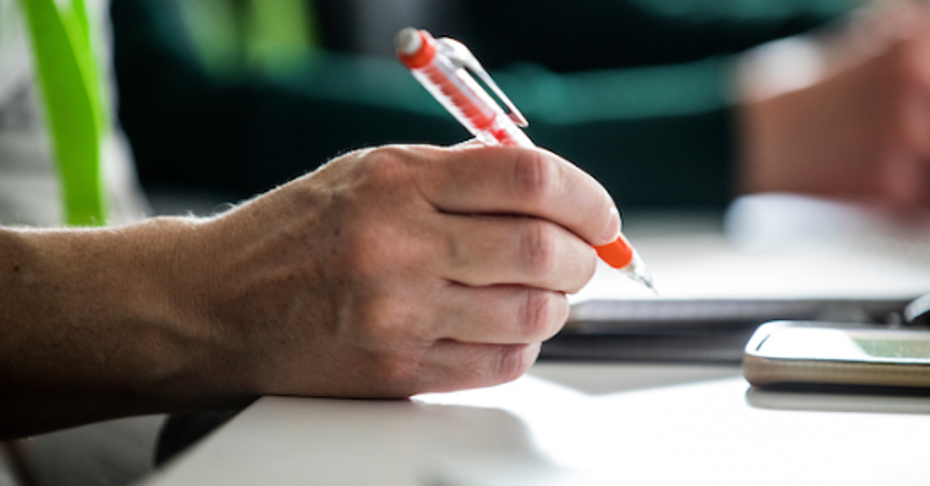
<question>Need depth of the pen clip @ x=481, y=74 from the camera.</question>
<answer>39.3 centimeters</answer>
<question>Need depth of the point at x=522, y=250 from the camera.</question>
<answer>38.7 centimeters</answer>
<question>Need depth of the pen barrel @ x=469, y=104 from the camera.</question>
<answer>39.5 centimeters</answer>
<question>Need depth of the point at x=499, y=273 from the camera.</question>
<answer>38.9 centimeters</answer>
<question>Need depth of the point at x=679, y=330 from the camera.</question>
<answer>48.0 centimeters</answer>
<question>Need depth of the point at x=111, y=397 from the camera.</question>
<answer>41.2 centimeters</answer>
